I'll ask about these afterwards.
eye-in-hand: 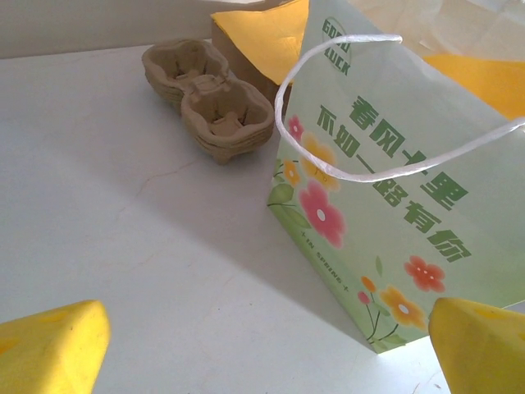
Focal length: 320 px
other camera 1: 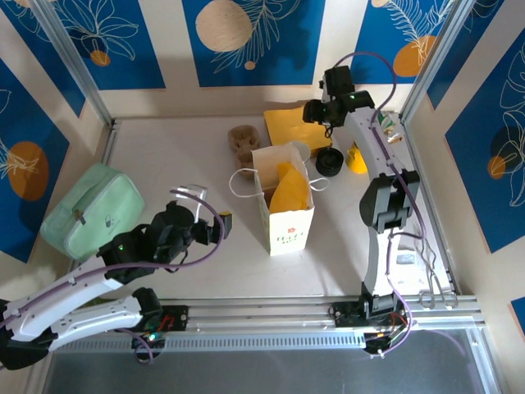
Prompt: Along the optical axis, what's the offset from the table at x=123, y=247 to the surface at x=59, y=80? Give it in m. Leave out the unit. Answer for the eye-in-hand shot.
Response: 0.133

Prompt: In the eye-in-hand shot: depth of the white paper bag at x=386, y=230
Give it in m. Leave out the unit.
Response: 0.233

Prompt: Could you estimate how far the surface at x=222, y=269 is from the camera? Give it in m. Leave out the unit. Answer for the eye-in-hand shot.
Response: 0.356

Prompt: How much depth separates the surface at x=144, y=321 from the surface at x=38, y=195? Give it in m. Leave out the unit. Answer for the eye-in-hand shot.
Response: 0.061

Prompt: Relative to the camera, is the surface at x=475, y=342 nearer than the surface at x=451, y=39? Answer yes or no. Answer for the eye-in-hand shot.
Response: yes

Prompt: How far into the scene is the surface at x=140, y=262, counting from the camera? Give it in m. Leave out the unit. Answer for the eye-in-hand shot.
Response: 0.348

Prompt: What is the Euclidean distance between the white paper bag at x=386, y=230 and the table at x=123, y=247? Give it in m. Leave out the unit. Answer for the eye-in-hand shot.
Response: 0.273

